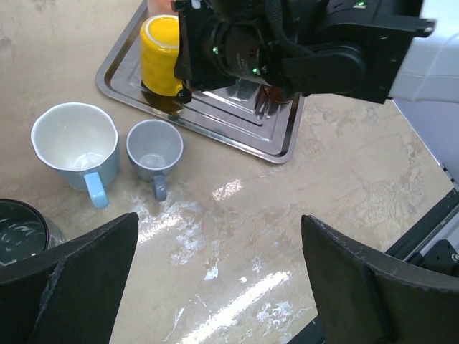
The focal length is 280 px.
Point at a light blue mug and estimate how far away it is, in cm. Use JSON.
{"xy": [75, 143], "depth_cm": 34.7}
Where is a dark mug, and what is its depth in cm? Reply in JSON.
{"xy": [18, 229], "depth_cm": 33.4}
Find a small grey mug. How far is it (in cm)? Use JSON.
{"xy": [154, 149], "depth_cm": 41.2}
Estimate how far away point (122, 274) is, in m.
0.12
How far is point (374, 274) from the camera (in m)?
0.07
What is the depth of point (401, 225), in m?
0.53
